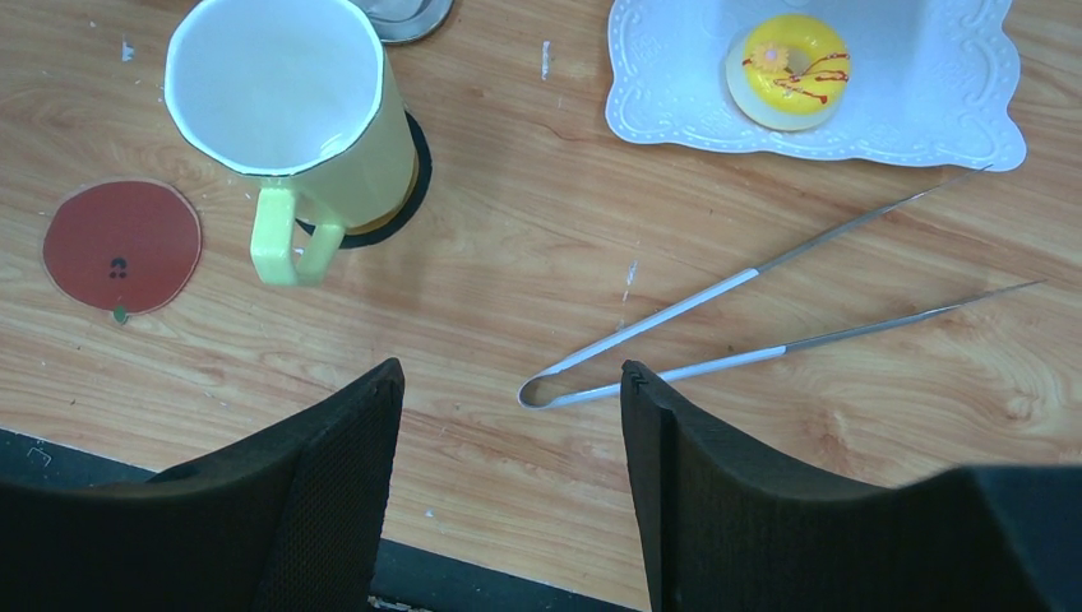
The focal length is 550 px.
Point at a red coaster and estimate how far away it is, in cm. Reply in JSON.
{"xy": [121, 249], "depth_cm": 31.0}
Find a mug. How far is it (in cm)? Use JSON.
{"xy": [283, 98], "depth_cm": 26.4}
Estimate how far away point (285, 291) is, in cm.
31.1
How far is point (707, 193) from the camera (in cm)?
32.9
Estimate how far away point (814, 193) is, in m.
0.332
